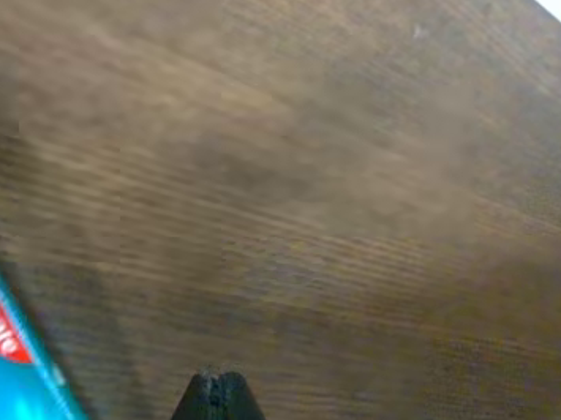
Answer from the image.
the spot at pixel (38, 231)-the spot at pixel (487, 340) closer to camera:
The spot at pixel (38, 231).
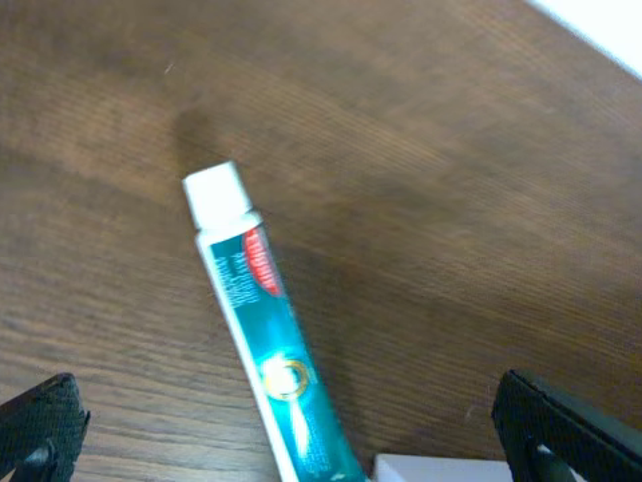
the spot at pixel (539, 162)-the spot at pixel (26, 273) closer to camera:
The spot at pixel (26, 273).
